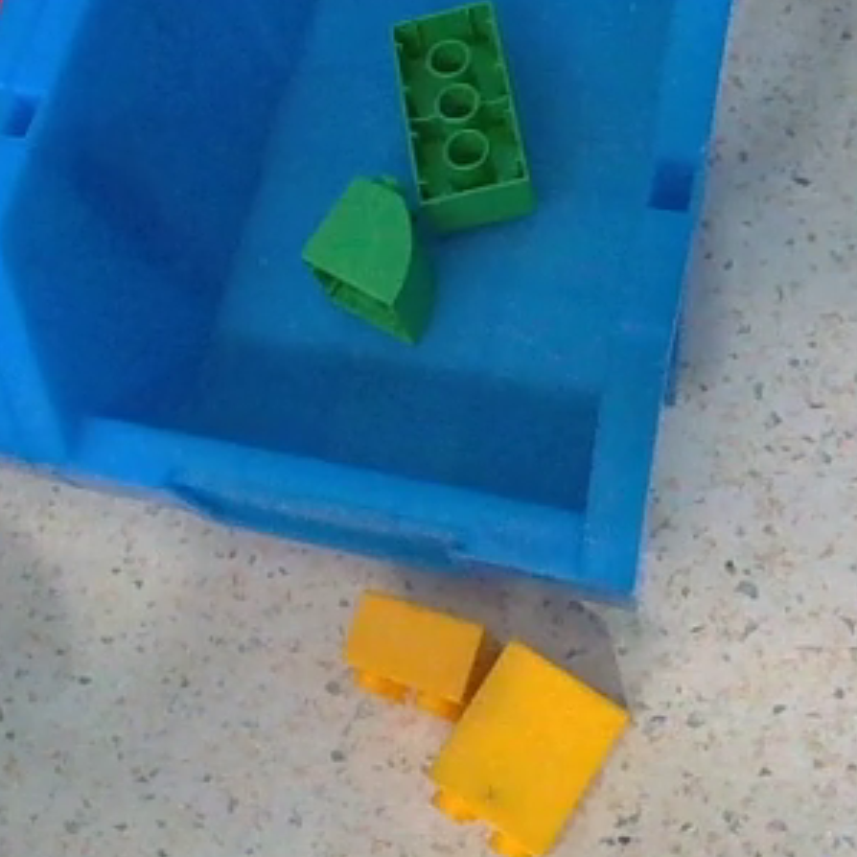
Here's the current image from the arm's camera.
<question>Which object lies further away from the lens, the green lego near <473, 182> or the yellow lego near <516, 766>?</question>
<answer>The green lego</answer>
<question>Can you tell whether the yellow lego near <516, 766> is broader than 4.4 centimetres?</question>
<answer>Nope</answer>
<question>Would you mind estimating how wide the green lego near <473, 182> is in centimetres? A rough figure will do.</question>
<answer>3 centimetres</answer>
